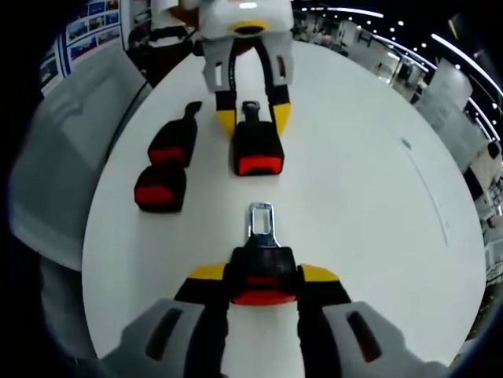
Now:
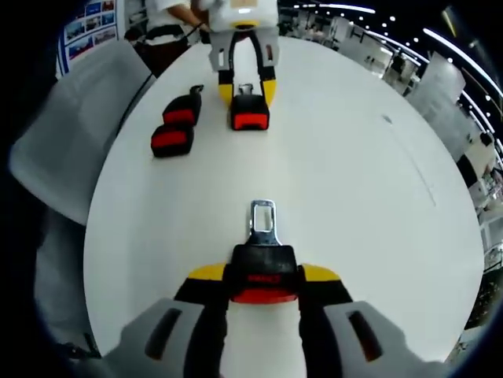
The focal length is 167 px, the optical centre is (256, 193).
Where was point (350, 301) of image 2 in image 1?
on the gripper
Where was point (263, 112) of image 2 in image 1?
[275, 152]
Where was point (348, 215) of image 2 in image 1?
[363, 285]
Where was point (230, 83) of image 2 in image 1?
[232, 108]
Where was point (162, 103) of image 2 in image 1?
[153, 125]
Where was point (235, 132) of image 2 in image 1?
[240, 179]
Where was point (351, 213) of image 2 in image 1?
[366, 282]
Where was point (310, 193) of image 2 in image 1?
[325, 265]
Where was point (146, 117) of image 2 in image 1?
[134, 145]
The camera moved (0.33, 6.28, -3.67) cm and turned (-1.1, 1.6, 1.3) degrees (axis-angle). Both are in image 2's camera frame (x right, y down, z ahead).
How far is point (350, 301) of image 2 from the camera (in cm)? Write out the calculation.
In image 1: it moves with the camera, so can't triangulate
Estimated depth: about 5.7 cm
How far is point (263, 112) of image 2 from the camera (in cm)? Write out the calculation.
In image 1: (275, 152)
Lens distortion: too large to triangulate
Estimated depth: about 19.6 cm
